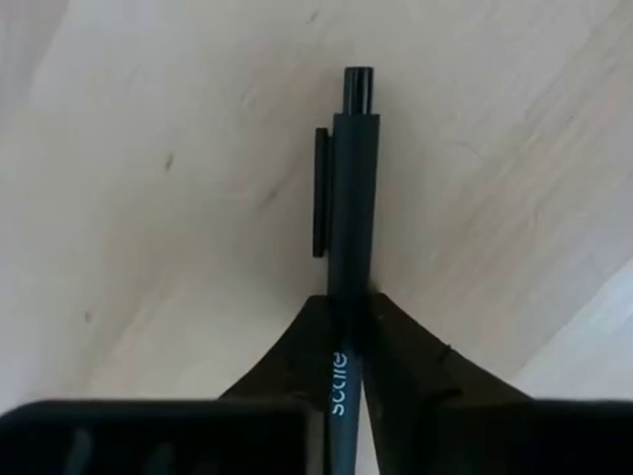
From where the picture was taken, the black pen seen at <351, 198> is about 90 millimeters away.
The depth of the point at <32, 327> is 99 millimeters.
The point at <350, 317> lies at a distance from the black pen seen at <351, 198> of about 25 millimeters.
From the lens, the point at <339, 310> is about 96 millimeters away.
